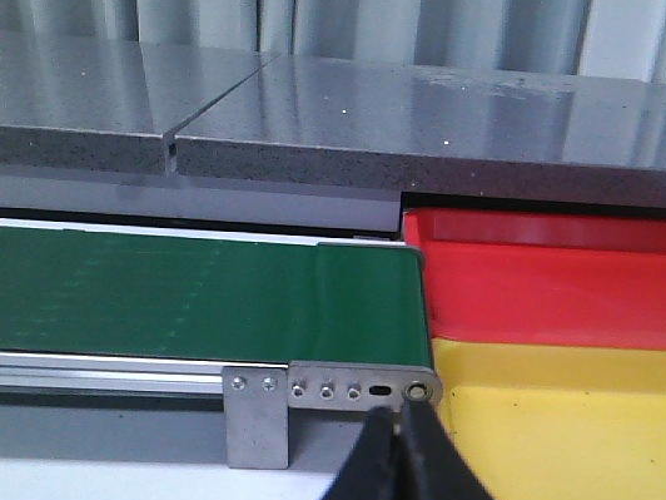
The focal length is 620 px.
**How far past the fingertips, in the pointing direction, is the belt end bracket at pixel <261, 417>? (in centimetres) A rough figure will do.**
19

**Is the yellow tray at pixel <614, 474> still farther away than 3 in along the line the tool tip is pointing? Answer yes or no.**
yes

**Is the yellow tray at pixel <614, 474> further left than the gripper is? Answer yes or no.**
no

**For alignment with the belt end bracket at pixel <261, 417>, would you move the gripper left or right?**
left

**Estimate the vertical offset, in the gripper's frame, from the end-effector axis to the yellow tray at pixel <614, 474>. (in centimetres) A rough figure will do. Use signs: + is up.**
-16

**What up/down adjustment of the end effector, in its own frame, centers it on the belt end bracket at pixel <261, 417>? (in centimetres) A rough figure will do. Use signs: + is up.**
-11

